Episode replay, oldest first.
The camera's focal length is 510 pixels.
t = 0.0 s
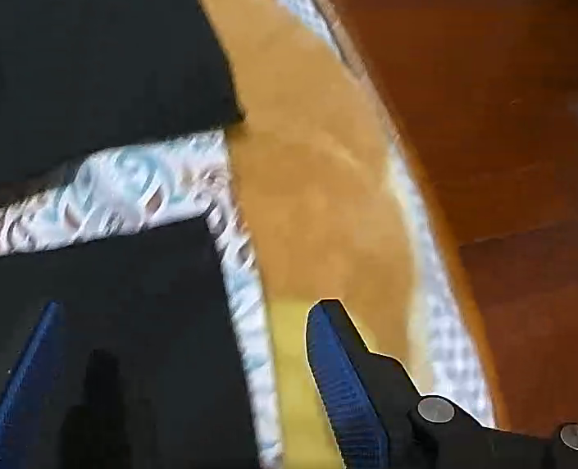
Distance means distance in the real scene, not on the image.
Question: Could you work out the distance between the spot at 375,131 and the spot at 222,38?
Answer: 87 mm

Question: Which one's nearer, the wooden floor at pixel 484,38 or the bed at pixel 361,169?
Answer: The bed

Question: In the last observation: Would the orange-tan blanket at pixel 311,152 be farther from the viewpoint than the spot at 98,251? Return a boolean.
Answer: True

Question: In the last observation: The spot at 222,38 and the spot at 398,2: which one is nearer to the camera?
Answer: The spot at 222,38

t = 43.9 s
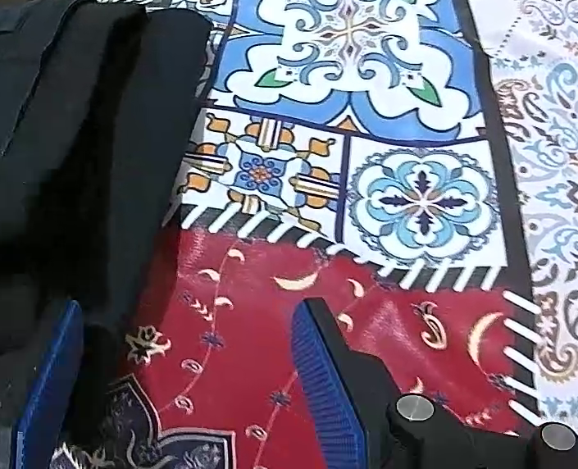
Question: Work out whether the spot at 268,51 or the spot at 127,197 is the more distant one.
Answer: The spot at 268,51

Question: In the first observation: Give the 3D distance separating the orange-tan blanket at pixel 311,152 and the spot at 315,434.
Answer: 112 mm

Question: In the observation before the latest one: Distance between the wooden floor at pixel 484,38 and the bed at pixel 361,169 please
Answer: 1077 mm

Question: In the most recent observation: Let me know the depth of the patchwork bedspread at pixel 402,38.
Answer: 242 mm

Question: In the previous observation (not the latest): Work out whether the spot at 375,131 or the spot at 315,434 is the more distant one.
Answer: The spot at 375,131

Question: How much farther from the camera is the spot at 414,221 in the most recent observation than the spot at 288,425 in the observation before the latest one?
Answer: 44 mm

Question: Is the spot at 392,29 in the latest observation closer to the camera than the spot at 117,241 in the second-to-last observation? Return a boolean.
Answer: False

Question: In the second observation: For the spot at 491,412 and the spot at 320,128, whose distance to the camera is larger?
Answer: The spot at 320,128

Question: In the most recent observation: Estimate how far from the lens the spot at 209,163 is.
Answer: 200 mm

